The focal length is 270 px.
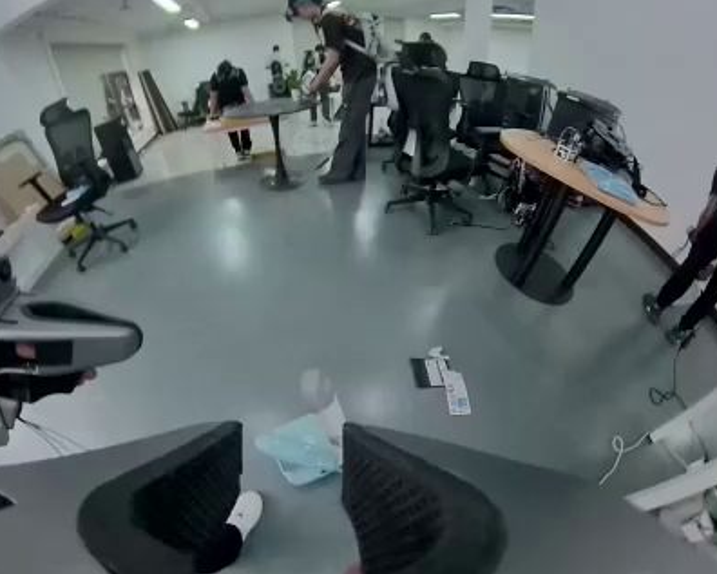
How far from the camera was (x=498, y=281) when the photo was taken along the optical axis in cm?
174.1

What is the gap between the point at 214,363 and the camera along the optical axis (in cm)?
114.4

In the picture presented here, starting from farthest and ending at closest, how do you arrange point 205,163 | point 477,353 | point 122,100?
point 122,100 > point 205,163 > point 477,353

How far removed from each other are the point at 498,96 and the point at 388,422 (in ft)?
10.586

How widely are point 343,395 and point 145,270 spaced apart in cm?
156.7

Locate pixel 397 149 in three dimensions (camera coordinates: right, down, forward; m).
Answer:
(0.308, -0.973, 1.891)

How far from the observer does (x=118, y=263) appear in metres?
1.548

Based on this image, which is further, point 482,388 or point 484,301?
point 484,301

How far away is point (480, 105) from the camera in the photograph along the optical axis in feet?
8.348

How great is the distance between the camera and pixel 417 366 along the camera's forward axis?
1268 mm

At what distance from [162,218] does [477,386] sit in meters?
2.641

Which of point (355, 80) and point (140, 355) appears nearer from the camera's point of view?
point (140, 355)

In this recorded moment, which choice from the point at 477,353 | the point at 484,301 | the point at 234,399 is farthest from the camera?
the point at 484,301

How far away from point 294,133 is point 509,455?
5.086 meters

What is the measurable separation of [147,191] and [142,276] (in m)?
1.661

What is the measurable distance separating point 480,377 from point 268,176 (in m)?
2.486

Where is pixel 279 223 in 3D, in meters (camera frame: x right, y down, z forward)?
(-0.581, -0.486, 1.987)

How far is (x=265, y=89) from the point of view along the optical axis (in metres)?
5.469

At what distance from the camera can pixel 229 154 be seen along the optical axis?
3.452 meters

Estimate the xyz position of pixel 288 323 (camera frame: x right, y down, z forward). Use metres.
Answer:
(-0.349, 0.187, 1.357)

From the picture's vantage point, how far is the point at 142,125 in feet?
15.274

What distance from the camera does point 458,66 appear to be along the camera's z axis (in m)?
3.502

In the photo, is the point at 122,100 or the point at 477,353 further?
the point at 122,100
